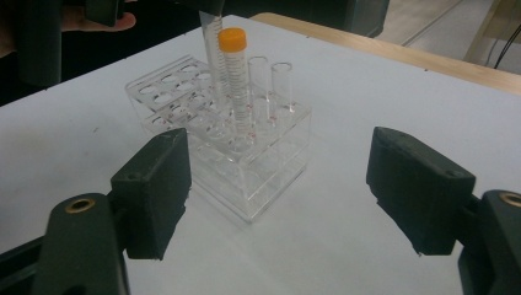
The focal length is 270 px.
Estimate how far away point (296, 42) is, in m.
0.46
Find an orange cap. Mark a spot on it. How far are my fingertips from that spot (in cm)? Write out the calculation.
Where the fingertips would meet: pixel (281, 163), depth: about 11.2 cm
Orange cap: pixel (232, 35), depth: about 19.5 cm
Ahead = object depth - fingertip depth = 19.5 - 11.2 = 8.3 cm
Right of the fingertips: about -2.9 cm
Down from the fingertips: about -8.9 cm
Total distance = sqrt(ahead^2 + right^2 + down^2) = sqrt(8.3^2 + (-2.9)^2 + (-8.9)^2) = 12.5 cm
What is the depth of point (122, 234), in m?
0.07
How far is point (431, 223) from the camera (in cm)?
7.4
